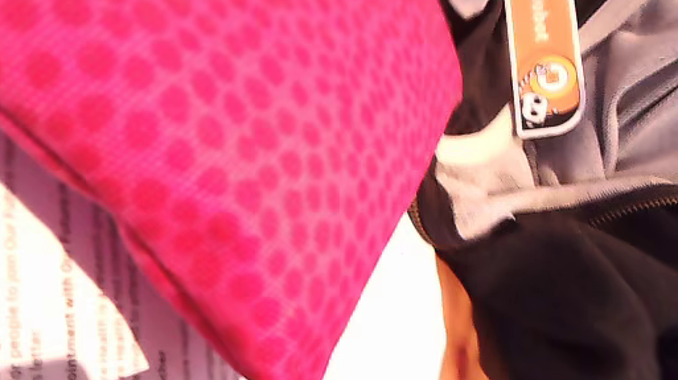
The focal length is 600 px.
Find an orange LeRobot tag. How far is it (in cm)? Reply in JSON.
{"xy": [543, 45], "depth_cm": 32.6}
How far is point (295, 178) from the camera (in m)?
0.130
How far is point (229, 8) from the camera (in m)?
0.125
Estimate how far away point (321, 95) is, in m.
0.143
